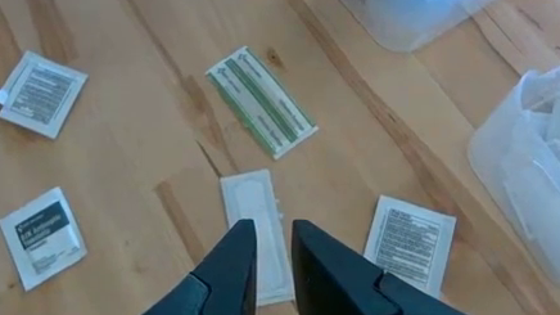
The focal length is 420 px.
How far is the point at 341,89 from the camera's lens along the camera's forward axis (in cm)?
31.9

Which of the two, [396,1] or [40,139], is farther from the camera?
[40,139]

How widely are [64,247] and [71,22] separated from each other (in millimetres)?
185

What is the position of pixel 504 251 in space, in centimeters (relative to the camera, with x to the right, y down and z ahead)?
(14.6, 6.2, 28.5)

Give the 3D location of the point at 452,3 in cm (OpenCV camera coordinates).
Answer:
(10.6, -9.5, 27.1)

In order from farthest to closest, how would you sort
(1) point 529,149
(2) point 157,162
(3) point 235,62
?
(3) point 235,62
(2) point 157,162
(1) point 529,149

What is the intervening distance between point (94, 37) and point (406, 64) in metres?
0.25

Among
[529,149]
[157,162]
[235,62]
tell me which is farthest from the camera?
[235,62]

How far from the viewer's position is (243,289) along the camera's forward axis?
2.68 inches

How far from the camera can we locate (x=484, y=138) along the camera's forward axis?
10.97 inches

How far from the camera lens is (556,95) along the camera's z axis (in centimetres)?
29.9

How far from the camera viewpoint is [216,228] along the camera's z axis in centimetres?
28.4

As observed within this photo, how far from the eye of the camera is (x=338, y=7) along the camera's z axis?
0.34m

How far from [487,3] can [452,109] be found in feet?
0.30

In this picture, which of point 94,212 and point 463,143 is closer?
point 94,212

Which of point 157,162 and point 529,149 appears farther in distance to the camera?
point 157,162

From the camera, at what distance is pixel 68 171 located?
0.963 feet

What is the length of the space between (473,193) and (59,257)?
0.946 ft

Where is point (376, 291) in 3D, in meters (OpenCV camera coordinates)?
(0.016, 0.022, 0.070)

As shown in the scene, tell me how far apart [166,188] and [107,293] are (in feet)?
0.27

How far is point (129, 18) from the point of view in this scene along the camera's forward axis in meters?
0.34

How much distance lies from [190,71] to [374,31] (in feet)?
0.47

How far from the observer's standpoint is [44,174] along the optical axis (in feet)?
0.96
